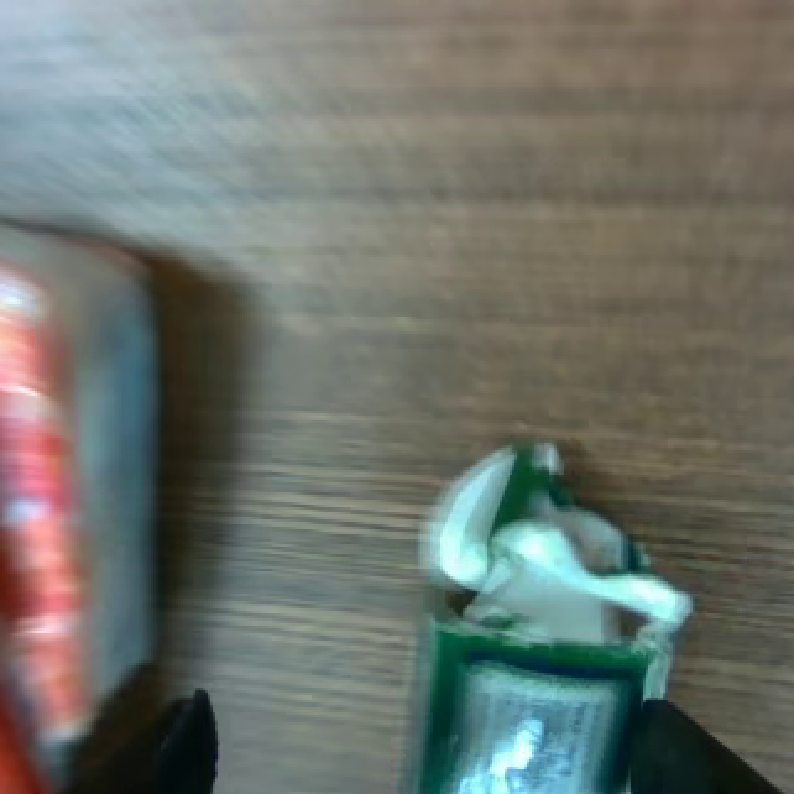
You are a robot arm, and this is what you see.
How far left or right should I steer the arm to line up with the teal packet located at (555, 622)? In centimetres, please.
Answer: 1.5 centimetres to the right
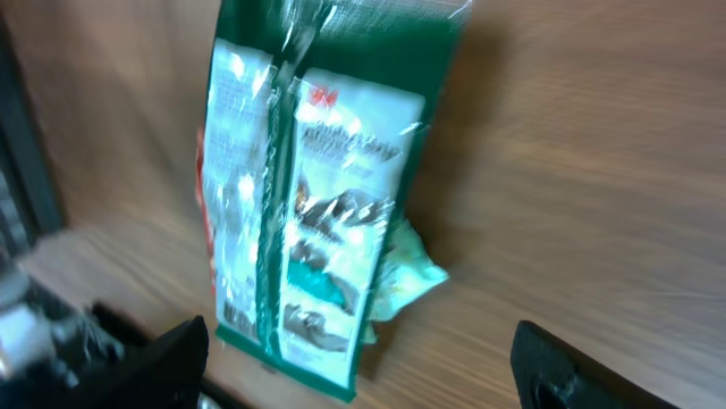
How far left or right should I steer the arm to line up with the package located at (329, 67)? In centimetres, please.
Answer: 1.5 centimetres to the left
